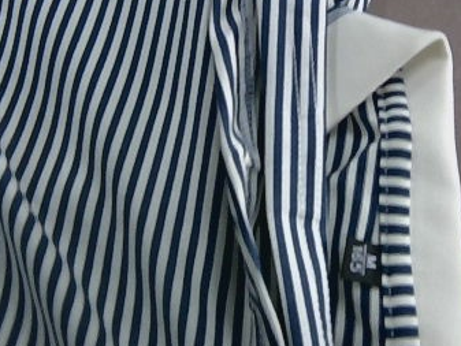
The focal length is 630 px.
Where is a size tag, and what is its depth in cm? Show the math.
Position in the image: (363, 256)
Edges: (359, 281), (368, 244)
Size in pixels = sqrt((368 - 359)^2 + (281 - 244)^2) = 38 px
Physical size: about 1.3 cm
Depth = focal length * physical size / size in pixels = 630 * 1.3 / 38 = 21.6 cm
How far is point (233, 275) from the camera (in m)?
0.205
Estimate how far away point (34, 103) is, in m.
0.233
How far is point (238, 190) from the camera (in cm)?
19.8
